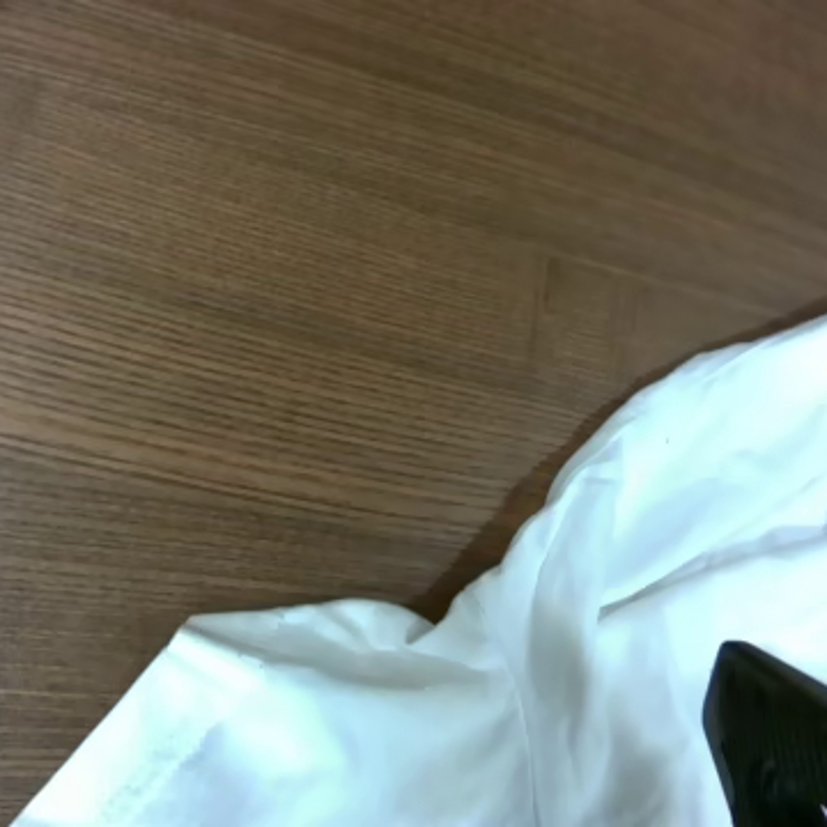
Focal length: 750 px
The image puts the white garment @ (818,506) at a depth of 262 millimeters.
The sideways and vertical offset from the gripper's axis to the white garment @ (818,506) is 166 millimeters right and 72 millimeters down.
